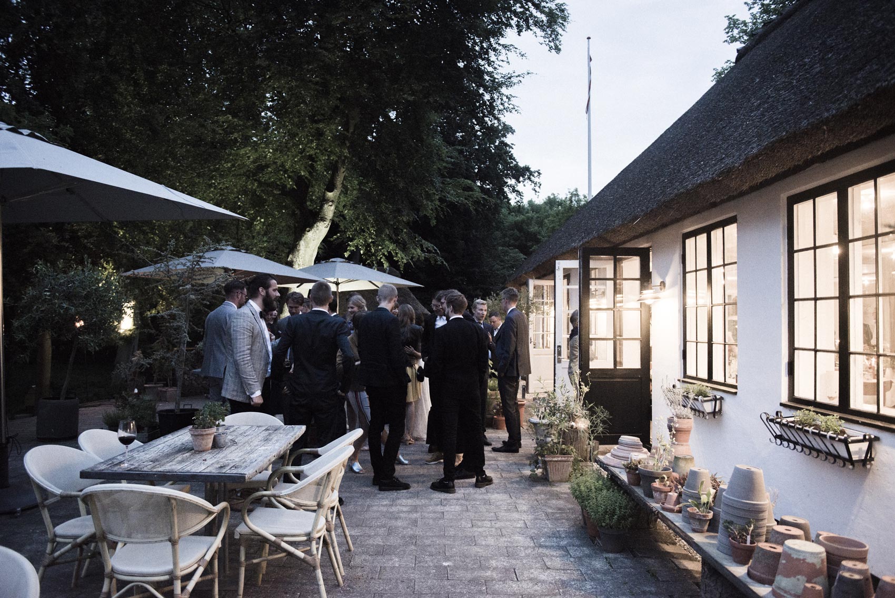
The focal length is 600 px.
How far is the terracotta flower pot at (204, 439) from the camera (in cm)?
359.0
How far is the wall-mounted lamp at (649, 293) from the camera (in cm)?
697.7
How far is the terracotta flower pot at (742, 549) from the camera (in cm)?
287.3
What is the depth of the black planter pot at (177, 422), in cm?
594.9
